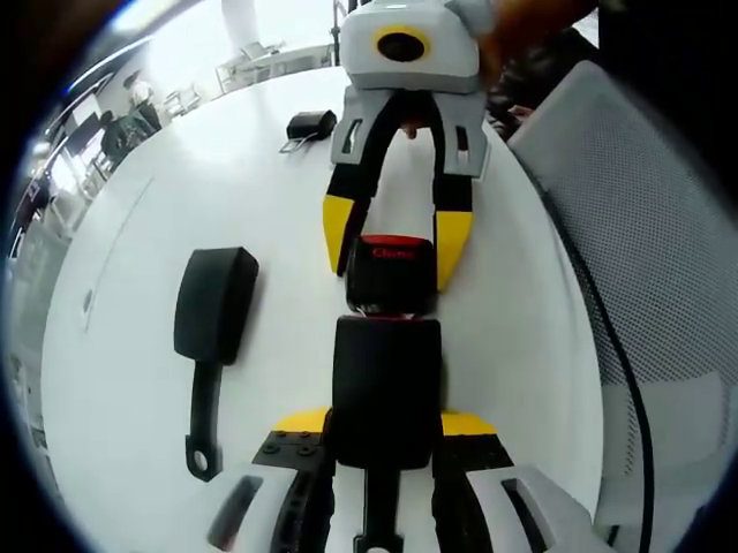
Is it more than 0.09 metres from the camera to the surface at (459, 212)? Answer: yep
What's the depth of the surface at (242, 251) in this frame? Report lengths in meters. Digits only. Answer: 0.133
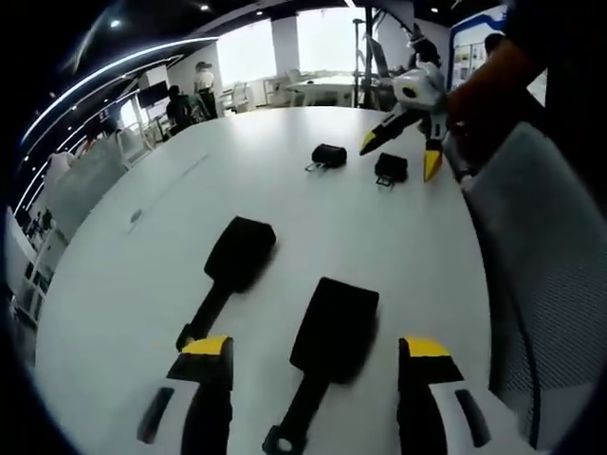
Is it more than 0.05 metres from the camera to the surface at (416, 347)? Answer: yep
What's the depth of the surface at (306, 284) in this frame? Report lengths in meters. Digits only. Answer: 0.185
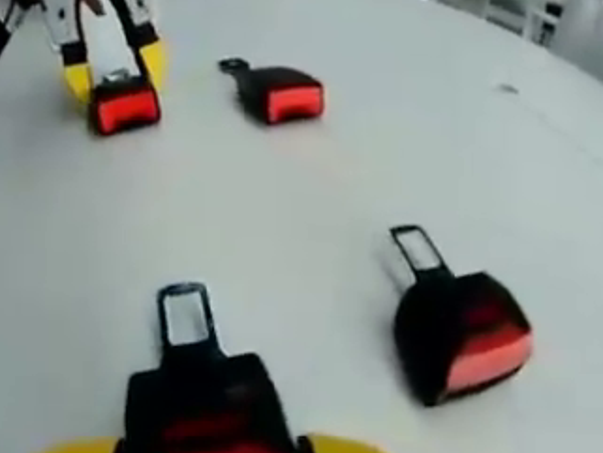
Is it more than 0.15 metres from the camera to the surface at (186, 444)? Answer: nope
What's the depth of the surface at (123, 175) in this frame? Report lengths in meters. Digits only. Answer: 0.229
